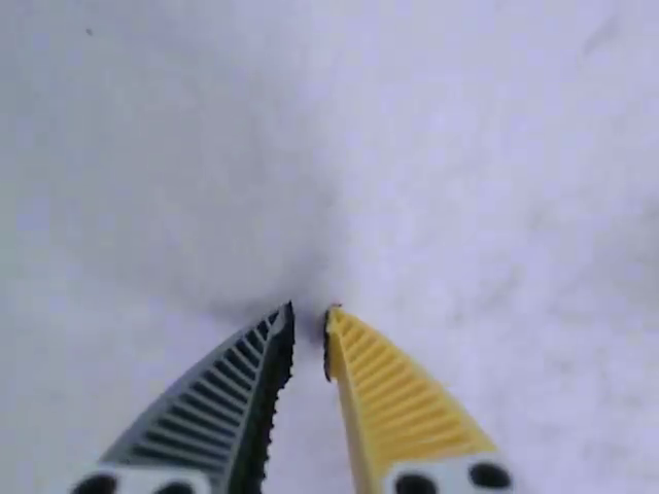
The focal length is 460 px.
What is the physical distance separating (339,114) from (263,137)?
0.069ft

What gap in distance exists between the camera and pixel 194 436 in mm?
86

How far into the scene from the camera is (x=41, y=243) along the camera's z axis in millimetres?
124

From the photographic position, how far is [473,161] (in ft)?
0.420

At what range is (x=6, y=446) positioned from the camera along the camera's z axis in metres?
0.132

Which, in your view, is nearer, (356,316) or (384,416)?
(384,416)

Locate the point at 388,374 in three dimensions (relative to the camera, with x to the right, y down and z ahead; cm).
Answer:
(1.3, 2.8, 10.3)

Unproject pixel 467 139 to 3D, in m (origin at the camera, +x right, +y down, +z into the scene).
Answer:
(0.037, -0.030, 0.127)

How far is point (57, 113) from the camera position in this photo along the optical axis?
118mm

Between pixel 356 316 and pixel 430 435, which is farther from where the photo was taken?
pixel 356 316

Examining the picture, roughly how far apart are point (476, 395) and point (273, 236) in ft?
0.256

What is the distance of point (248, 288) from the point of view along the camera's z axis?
131 mm

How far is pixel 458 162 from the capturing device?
12.8 cm

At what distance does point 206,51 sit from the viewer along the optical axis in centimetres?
11.8

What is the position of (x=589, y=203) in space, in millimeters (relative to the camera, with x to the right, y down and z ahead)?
(73, -13, 132)

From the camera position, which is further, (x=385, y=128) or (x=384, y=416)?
(x=385, y=128)

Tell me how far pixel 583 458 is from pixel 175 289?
13.7 centimetres

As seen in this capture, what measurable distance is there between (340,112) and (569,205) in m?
0.070

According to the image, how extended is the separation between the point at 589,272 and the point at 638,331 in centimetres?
2.6

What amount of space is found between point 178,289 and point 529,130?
0.106 m

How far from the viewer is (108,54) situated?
4.59 inches
